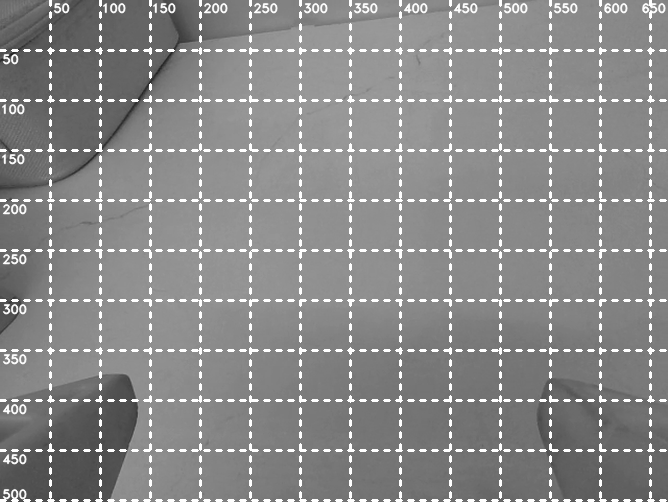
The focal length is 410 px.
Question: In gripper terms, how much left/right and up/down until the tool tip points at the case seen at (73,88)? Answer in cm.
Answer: 17.5 centimeters to the left and 4.7 centimeters up, roughly.

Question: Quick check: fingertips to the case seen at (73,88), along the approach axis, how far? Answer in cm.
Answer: 21.8 centimeters ahead.

